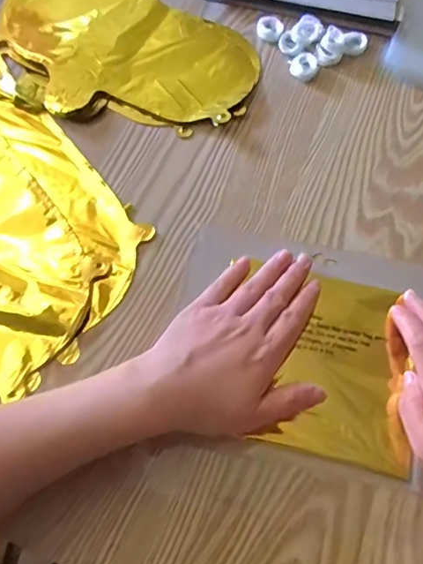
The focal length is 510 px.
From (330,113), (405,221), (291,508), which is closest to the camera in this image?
(291,508)

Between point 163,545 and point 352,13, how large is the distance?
1.585 feet

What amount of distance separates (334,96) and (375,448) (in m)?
0.306

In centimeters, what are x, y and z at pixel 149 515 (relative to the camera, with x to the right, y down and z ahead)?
(-3.8, 14.5, 32.9)

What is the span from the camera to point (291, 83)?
18.31 inches

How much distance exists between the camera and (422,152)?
1.430 ft

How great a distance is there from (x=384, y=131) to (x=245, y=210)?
151mm

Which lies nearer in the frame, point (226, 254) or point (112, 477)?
point (112, 477)

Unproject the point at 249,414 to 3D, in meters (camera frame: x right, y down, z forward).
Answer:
(0.025, 0.084, 0.329)

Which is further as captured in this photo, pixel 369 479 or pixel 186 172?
pixel 186 172

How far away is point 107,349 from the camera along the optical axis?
1.226 feet

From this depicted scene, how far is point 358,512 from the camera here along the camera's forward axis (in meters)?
0.327

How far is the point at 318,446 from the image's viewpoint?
341 millimetres

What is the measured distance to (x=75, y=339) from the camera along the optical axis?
0.375m

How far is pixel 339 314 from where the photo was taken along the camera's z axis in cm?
37.4

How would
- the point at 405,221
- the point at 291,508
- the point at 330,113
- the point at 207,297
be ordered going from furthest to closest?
the point at 330,113
the point at 405,221
the point at 207,297
the point at 291,508

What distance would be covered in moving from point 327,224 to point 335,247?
0.022 m

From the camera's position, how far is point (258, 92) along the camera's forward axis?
0.462 metres

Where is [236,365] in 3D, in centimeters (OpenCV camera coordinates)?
(1.6, 5.3, 32.9)

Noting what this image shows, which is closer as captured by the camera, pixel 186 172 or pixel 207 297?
pixel 207 297

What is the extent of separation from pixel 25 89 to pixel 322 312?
0.331 m

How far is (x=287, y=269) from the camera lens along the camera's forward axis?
378mm

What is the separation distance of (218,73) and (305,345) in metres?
0.266
